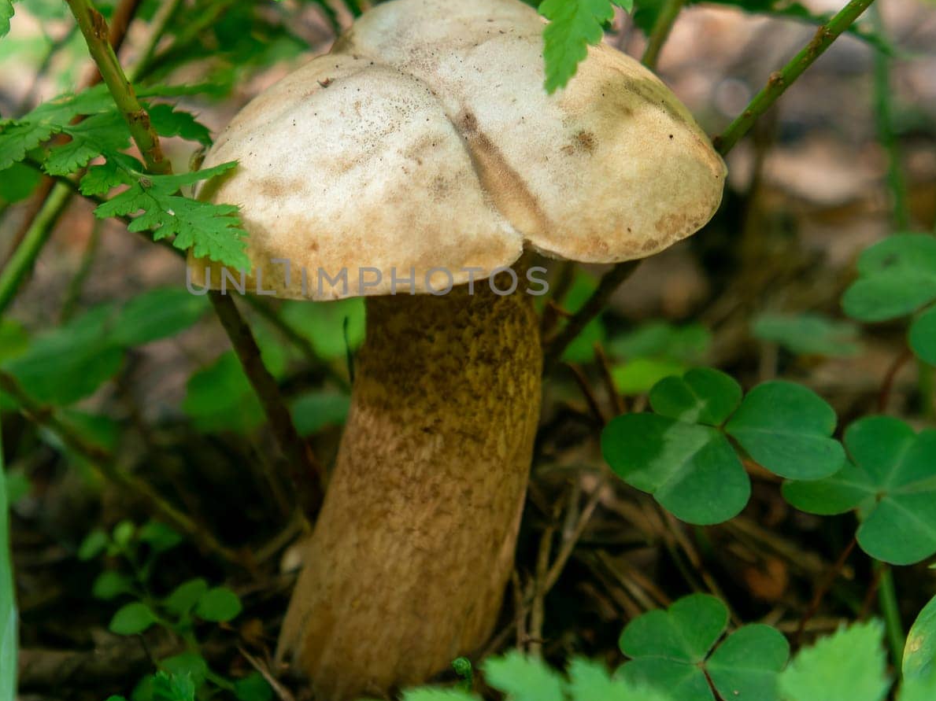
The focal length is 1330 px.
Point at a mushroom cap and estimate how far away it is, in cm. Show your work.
Position in the image: (454, 155)
Endpoints: (205, 181), (708, 140)
Apparent size = sqrt((708 - 205)**2 + (181 - 140)**2) = 505 px
Actual size ~ 7.2 cm
Depth = focal length * actual size / apparent size = 1330 * 7.2 / 505 = 19.0 cm
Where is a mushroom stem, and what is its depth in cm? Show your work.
Position in the image: (419, 495)
Endpoints: (358, 695), (483, 283)
Apparent size = sqrt((483 - 358)**2 + (695 - 283)**2) = 431 px
Actual size ~ 7.2 cm
Depth = focal length * actual size / apparent size = 1330 * 7.2 / 431 = 22.2 cm
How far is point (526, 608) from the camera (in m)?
0.24
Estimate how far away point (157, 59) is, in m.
0.26
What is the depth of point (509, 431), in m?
0.22
